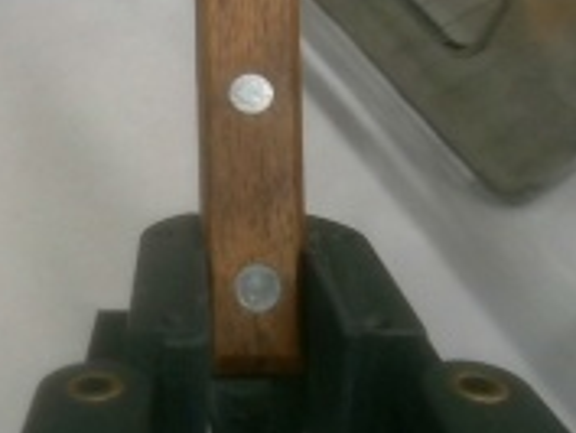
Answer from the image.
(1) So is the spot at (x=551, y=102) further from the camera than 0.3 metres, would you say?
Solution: No
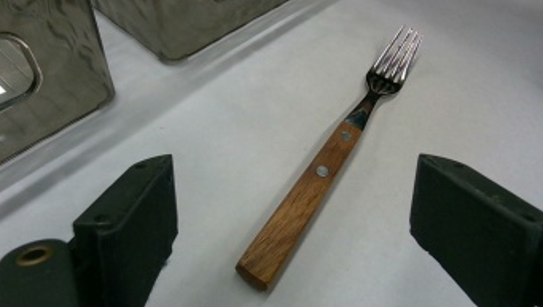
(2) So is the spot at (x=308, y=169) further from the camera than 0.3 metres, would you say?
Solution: No
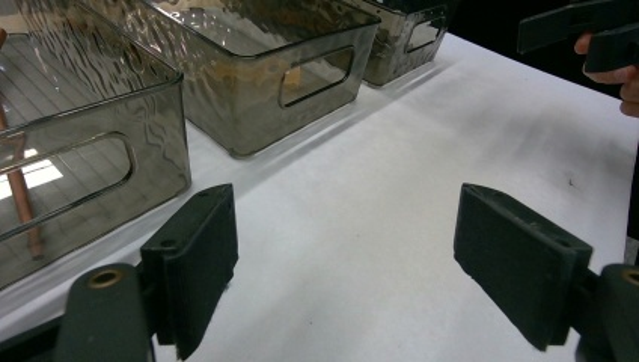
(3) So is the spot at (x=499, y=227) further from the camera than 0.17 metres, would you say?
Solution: No
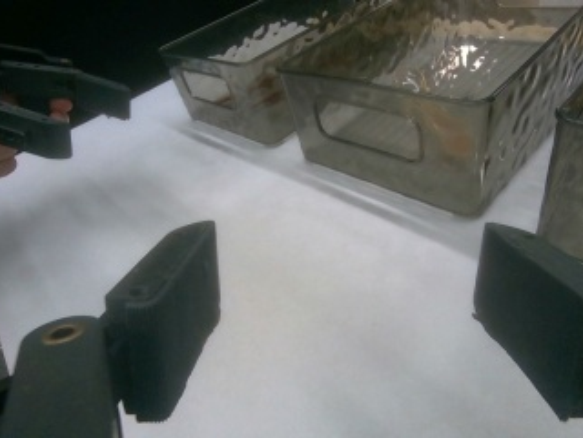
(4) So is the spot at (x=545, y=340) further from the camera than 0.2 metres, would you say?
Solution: No
